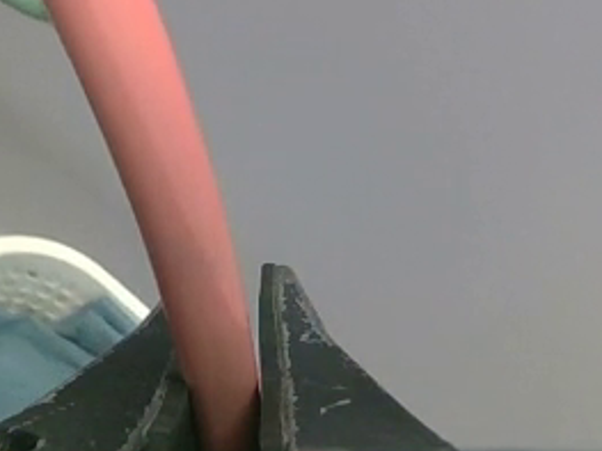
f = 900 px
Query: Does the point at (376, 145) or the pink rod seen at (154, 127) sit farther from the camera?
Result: the point at (376, 145)
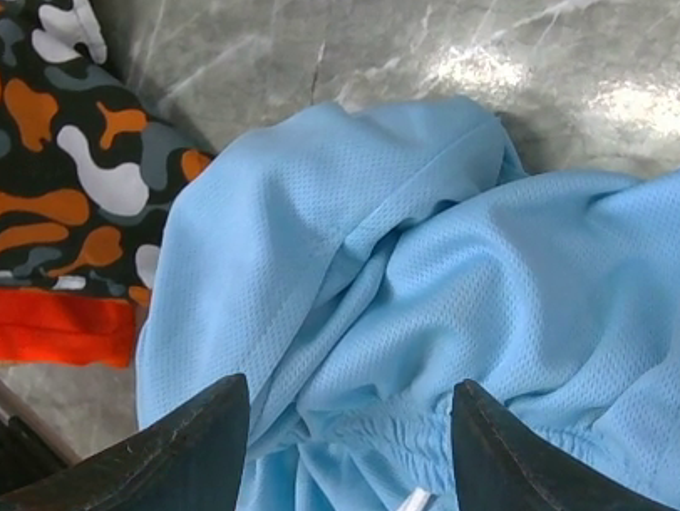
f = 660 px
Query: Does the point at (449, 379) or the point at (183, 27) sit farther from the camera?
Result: the point at (183, 27)
